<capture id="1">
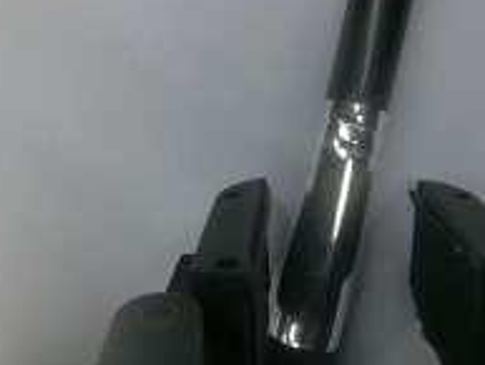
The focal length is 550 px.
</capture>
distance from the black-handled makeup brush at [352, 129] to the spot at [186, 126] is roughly 1.4 inches
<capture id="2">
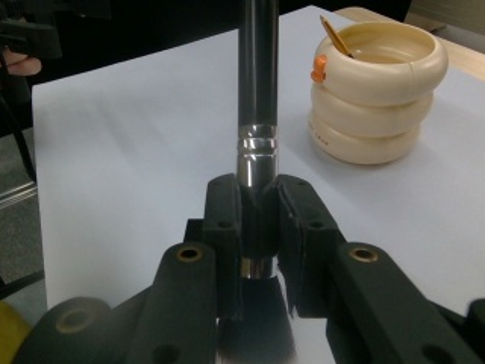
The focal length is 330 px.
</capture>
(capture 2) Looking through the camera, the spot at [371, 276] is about 2.3 inches away.
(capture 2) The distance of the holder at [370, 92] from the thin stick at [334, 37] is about 2.3 inches.
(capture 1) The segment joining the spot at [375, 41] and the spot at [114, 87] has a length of 2.2 inches.
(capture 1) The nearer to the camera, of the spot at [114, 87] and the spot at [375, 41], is the spot at [375, 41].
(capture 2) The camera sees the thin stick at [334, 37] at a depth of 10.7 inches.
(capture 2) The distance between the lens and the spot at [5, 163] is 55.2 inches.
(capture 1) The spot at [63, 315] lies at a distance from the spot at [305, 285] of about 2.2 inches.
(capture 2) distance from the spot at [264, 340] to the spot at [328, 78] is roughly 9.1 inches
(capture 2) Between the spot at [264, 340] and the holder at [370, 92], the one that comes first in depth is the spot at [264, 340].
